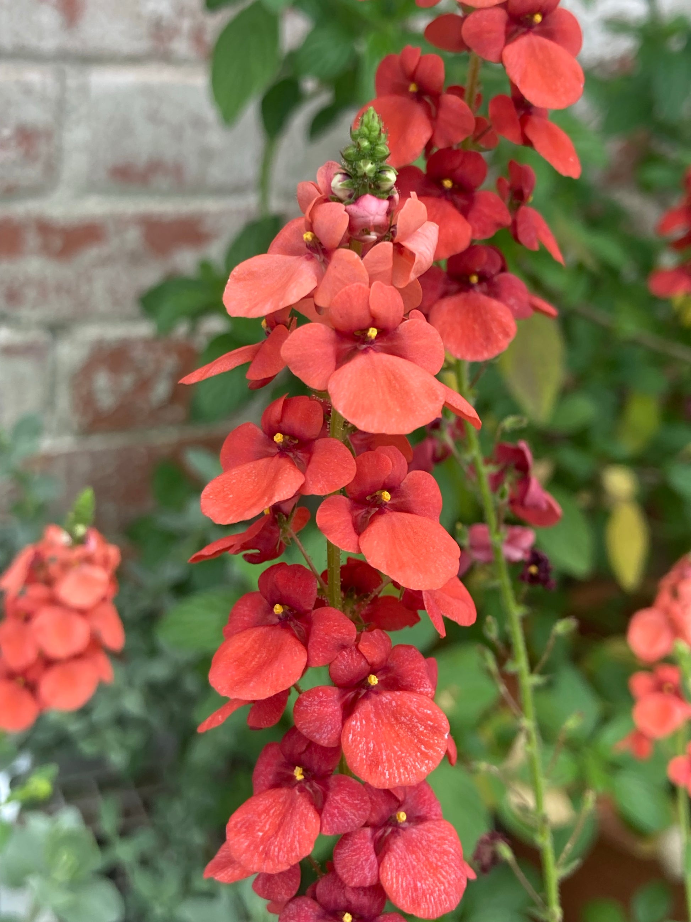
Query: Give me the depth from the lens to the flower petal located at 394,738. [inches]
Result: 9.4 inches
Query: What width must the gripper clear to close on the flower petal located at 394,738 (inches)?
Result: 0.8 inches
